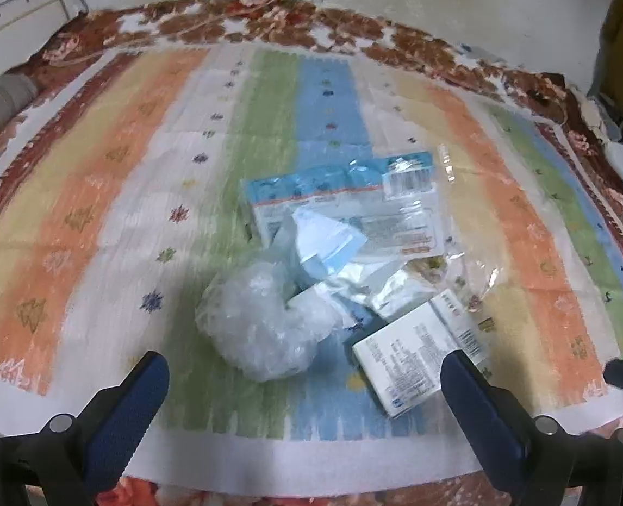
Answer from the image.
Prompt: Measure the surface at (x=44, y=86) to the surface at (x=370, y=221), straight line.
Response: 0.810 m or so.

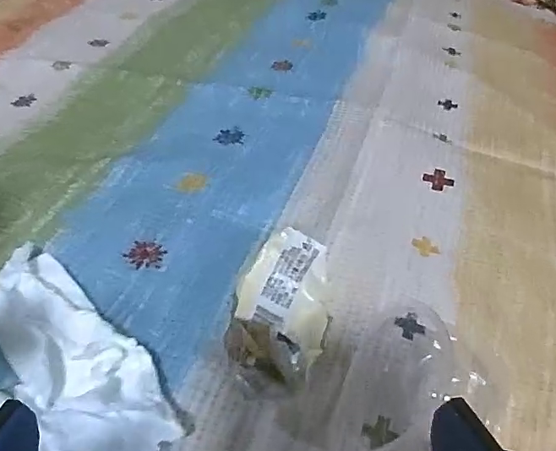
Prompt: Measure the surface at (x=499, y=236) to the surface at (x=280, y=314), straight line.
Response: 0.159 m or so.

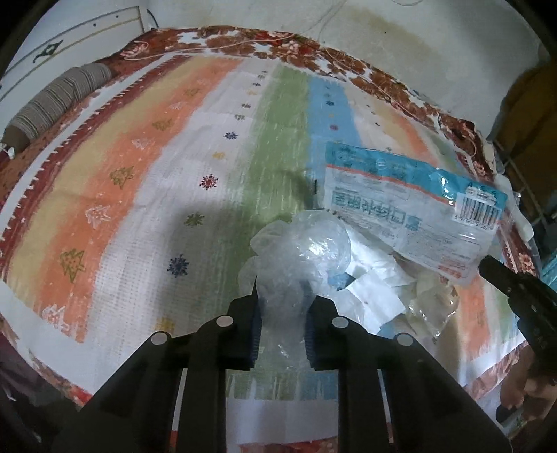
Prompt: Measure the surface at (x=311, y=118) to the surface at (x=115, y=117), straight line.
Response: 0.410 m or so.

